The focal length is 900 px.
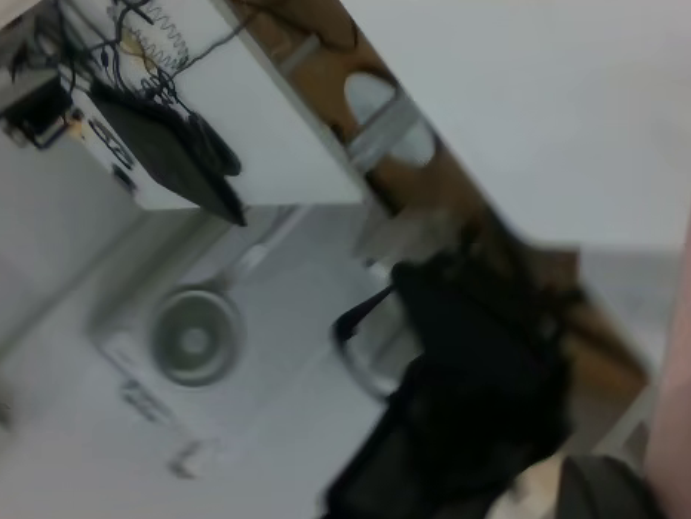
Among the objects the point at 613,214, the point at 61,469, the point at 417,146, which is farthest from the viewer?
the point at 61,469

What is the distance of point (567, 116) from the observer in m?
0.626

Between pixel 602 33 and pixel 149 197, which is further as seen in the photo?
pixel 149 197

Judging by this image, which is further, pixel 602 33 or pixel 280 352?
pixel 280 352

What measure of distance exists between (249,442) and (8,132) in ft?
4.292

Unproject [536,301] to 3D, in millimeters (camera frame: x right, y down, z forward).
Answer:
(455, 101, 2178)

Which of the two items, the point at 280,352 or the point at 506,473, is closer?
the point at 506,473

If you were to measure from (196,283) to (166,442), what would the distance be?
0.828 metres

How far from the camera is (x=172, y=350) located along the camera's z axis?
242.2 centimetres

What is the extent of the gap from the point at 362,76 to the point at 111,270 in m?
1.458

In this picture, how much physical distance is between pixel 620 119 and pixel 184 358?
6.476ft

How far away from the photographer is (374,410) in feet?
10.088

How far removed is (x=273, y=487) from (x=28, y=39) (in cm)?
178.8

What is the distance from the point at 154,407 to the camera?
300.0cm

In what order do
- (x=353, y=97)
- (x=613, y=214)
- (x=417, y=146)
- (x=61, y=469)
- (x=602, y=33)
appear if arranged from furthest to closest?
(x=61, y=469) > (x=417, y=146) > (x=353, y=97) > (x=613, y=214) > (x=602, y=33)

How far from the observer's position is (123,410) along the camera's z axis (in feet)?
9.816

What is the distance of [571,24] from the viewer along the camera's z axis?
21.81 inches

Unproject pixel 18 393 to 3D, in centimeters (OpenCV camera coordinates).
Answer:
(-105.3, 43.3, 287.6)

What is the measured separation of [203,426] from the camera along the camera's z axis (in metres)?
2.862

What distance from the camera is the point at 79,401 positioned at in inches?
115.89

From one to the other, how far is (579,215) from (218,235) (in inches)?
72.68

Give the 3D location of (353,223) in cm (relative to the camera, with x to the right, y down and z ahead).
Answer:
(2.7, -12.2, 301.3)

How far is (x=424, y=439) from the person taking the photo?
244.7cm
